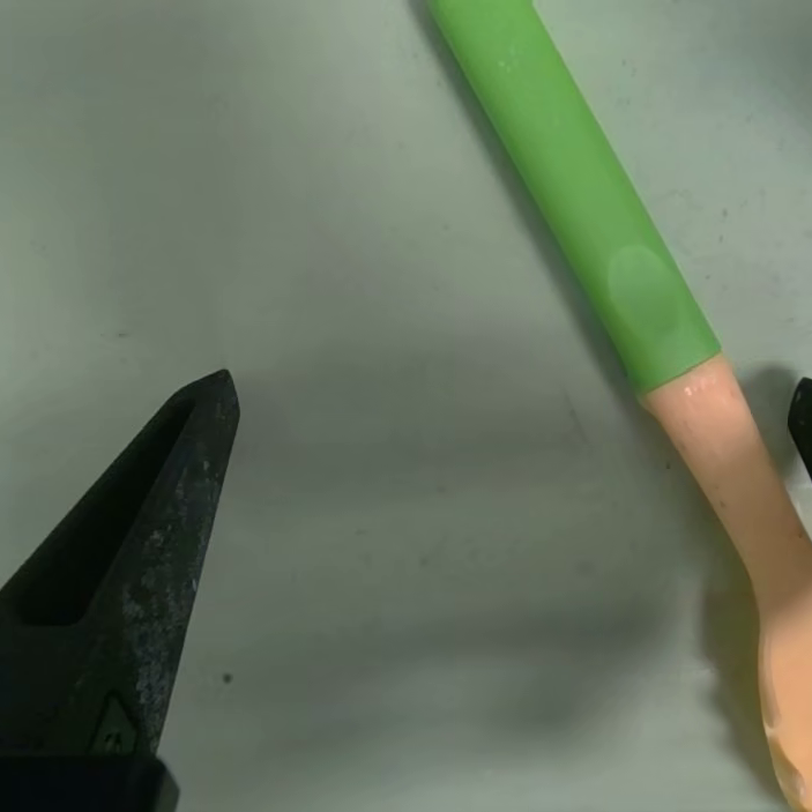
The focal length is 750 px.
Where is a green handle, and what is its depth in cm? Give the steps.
Pixel: (590, 206)
Edge pixels: (535, 199), (615, 155)
Apparent span = sqrt((615 - 535)**2 + (199 - 155)**2) = 91 px
Real span ~ 1.4 cm
Distance from the camera = focal length * real span / apparent span = 750 * 1.4 / 91 = 11.5 cm
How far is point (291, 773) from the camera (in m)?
0.14
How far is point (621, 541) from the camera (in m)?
0.13
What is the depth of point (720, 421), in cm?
11.8
